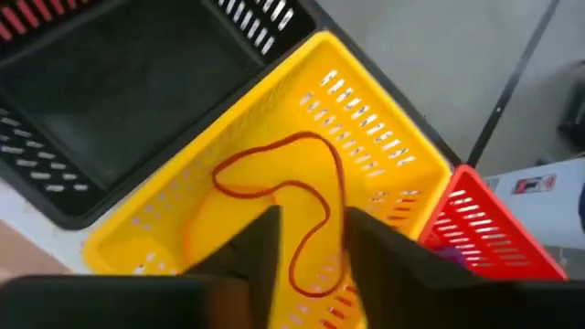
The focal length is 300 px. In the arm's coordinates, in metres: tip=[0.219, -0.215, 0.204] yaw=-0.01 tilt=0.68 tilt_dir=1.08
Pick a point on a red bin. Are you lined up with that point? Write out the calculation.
Red bin: pixel (483, 238)
Going straight down, the gripper lands at: (262, 224)
Offset right in the image ≈ 0.154 m
Offset up in the image ≈ -0.010 m
Image right, in the arm's axes = (cos(yaw), sin(yaw)) = (cos(-0.01), sin(-0.01)) = (1.000, -0.010)
Image up, in the arm's axes = (-sin(yaw), cos(yaw)) = (0.010, 1.000)
Move = offset right · image right + offset up · image up = 0.154 · (1.000, -0.010) + (-0.010) · (0.010, 1.000) = (0.154, -0.012) m
Goal = tip + move = (0.219, -0.215) + (0.154, -0.012) = (0.373, -0.227) m
Length of the move = √(0.154² + (-0.012)²) = 0.154 m
Lined up (within 0.02 m)? 0.154 ≥ 0.02, so no
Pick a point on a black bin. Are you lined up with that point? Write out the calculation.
Black bin: pixel (120, 82)
Going straight down, the gripper lands at: (262, 224)
Offset right in the image ≈ -0.086 m
Offset up in the image ≈ 0.077 m
Image right, in the arm's axes = (cos(yaw), sin(yaw)) = (cos(-0.01), sin(-0.01)) = (1.000, -0.010)
Image up, in the arm's axes = (-sin(yaw), cos(yaw)) = (0.010, 1.000)
Move = offset right · image right + offset up · image up = -0.086 · (1.000, -0.010) + 0.077 · (0.010, 1.000) = (-0.085, 0.078) m
Goal = tip + move = (0.219, -0.215) + (-0.085, 0.078) = (0.134, -0.137) m
Length of the move = √((-0.085)² + 0.078²) = 0.115 m
Lined up (within 0.02 m)? 0.115 ≥ 0.02, so no
